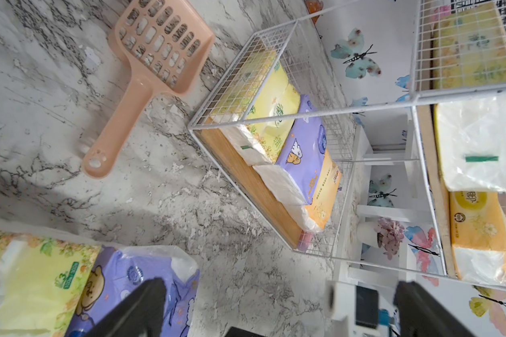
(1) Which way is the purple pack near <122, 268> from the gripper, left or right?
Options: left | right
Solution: left
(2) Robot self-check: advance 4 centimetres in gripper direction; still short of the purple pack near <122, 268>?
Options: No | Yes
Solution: Yes
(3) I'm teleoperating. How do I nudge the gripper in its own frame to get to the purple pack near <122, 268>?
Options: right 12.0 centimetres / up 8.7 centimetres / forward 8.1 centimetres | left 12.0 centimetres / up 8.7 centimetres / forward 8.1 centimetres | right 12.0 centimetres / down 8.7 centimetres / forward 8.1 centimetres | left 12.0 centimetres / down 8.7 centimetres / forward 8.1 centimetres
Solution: left 12.0 centimetres / down 8.7 centimetres / forward 8.1 centimetres
